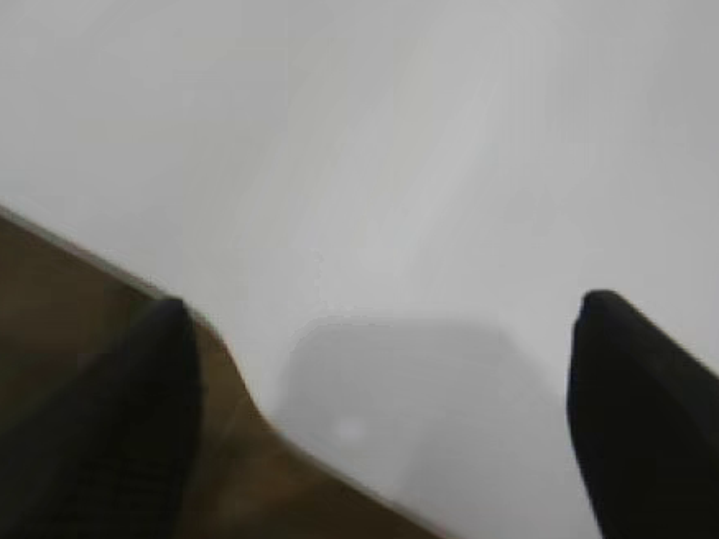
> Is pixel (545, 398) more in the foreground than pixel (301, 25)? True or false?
true
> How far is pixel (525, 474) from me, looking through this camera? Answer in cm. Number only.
26.7
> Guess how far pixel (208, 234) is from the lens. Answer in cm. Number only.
30.2
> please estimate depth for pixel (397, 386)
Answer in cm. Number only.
27.8
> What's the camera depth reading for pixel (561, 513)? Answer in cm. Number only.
26.2
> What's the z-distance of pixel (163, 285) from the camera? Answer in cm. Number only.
29.6
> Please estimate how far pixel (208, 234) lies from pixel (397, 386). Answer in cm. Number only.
9.0
